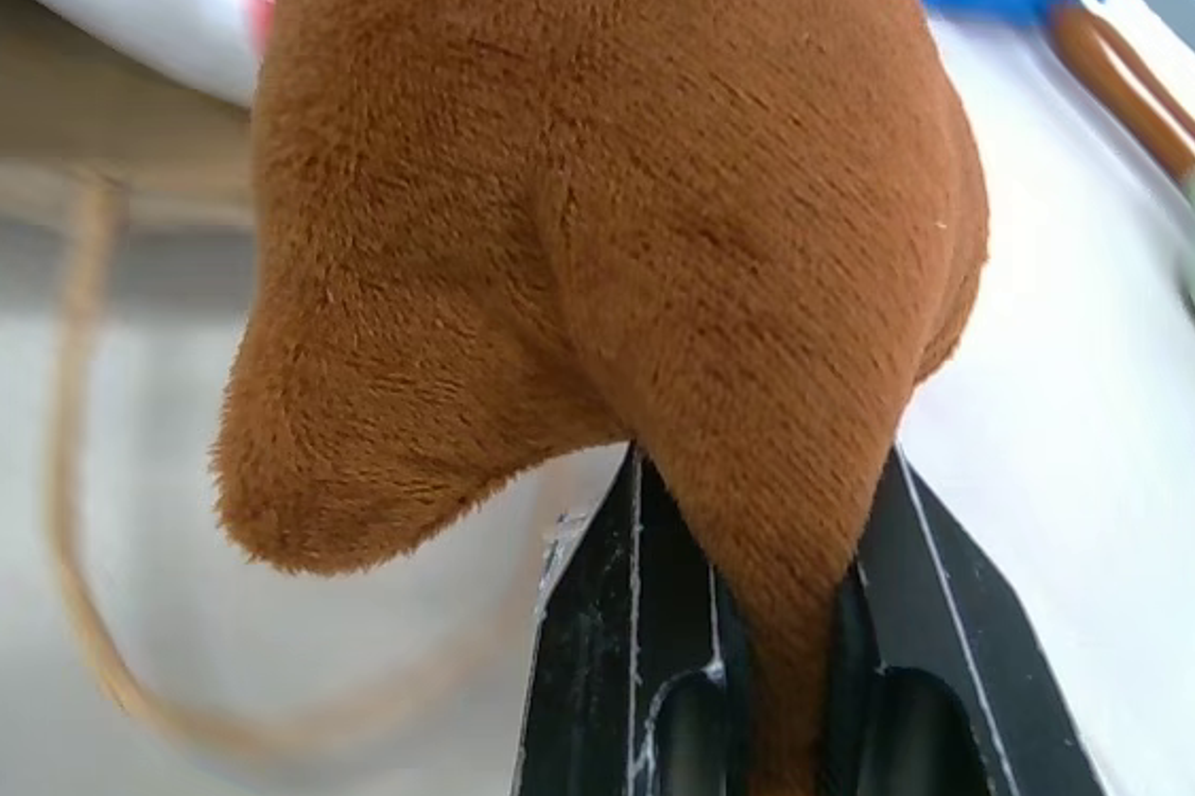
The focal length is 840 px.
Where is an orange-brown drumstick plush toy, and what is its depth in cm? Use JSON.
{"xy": [618, 162], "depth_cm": 7.0}
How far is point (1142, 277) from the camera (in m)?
0.388
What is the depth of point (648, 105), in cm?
7.0
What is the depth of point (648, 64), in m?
0.070
